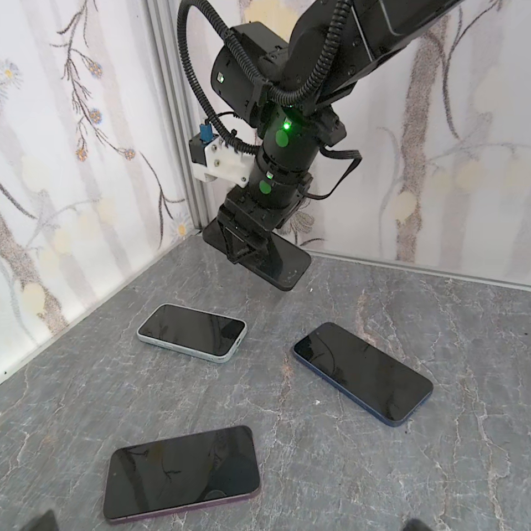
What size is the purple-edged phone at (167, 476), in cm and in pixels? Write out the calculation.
Physical span ≈ 14.6 cm
Edge pixels: (105, 488), (256, 459)
Apparent span = √((256 - 105)² + (488 - 459)²) = 154 px
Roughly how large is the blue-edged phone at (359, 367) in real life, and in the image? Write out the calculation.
Physical span ≈ 14.3 cm
Edge pixels: (310, 332), (416, 408)
Apparent span = √((416 - 310)² + (408 - 332)²) = 130 px
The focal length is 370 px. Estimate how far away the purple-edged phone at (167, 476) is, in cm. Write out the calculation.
Depth = focal length × physical span / apparent span = 370 × 14.6 / 154 = 35.1 cm
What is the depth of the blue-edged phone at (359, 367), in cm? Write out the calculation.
Depth = focal length × physical span / apparent span = 370 × 14.3 / 130 = 40.7 cm
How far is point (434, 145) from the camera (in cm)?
53.6
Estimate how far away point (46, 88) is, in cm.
53.9
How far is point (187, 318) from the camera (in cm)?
53.4
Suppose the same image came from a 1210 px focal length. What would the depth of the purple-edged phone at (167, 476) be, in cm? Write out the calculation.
Depth = focal length × physical span / apparent span = 1210 × 14.6 / 154 = 114.7 cm
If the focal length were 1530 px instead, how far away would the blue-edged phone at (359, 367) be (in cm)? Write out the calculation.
Depth = focal length × physical span / apparent span = 1530 × 14.3 / 130 = 168.3 cm
